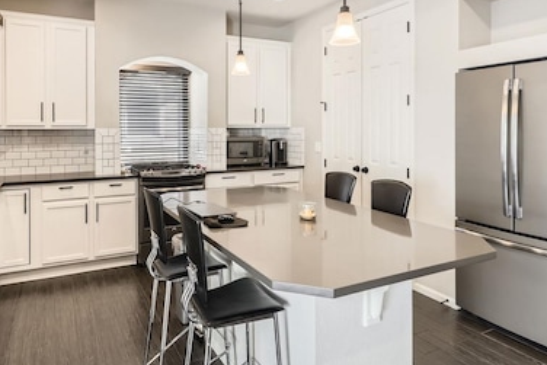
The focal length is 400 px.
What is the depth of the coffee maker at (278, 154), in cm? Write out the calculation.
Endpoints: (278, 138), (277, 167)
Real size: about 39.9 cm
Apparent size = sqrt((278 - 277)^2 + (167 - 138)^2) = 29 px
Distance = focal length * real size / apparent size = 400 * 39.9 / 29 = 550.3 cm
